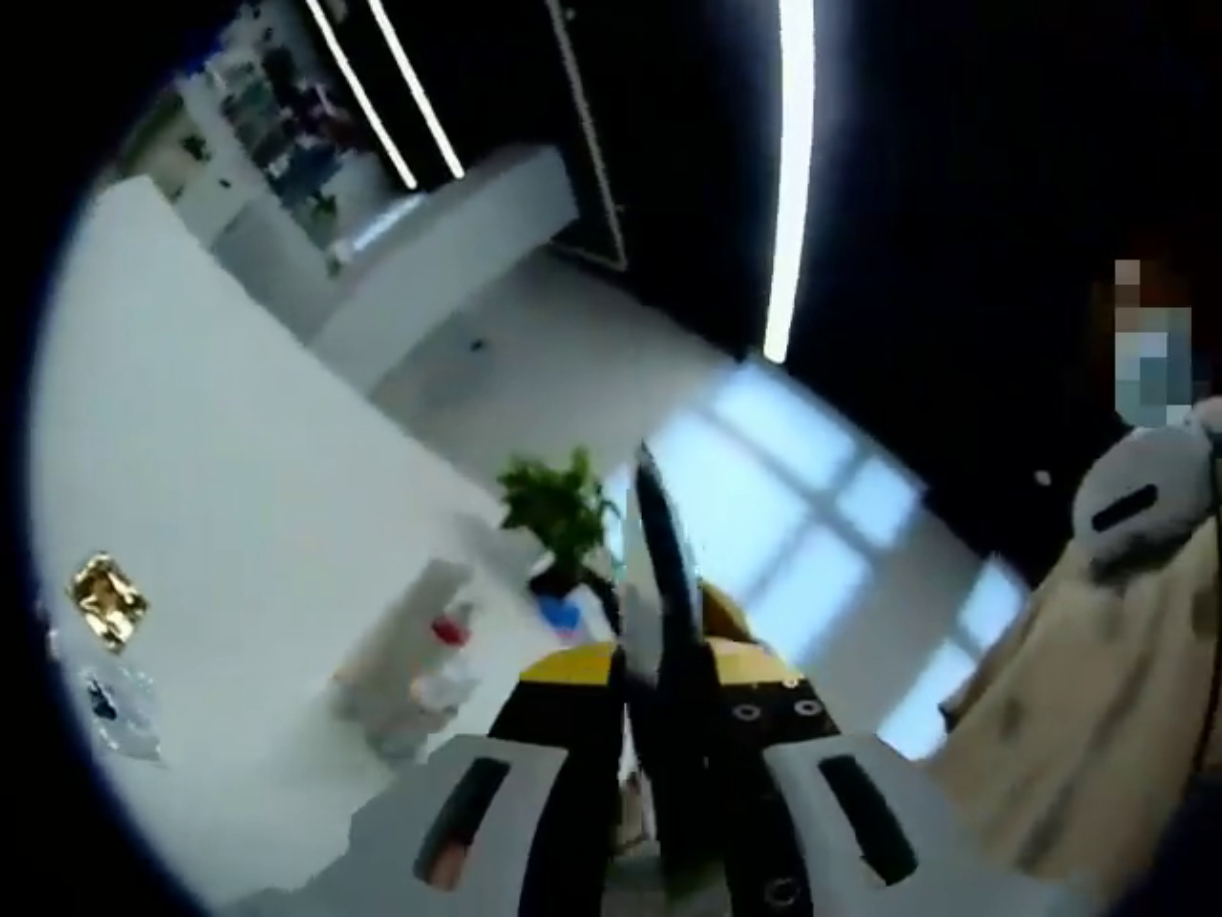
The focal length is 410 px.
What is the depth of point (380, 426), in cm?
94.5
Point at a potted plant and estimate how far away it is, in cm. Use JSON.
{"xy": [562, 505], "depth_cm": 106.7}
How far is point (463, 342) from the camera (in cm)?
296.4
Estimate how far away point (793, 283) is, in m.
1.924
